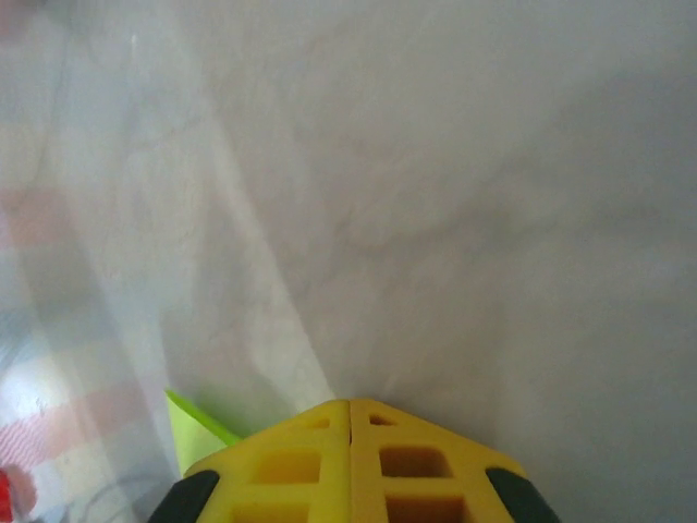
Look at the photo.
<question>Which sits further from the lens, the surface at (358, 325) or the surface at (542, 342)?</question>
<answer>the surface at (358, 325)</answer>
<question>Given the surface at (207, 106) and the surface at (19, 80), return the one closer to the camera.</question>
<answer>the surface at (207, 106)</answer>
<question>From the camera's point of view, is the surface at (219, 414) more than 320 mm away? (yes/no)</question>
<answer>no</answer>
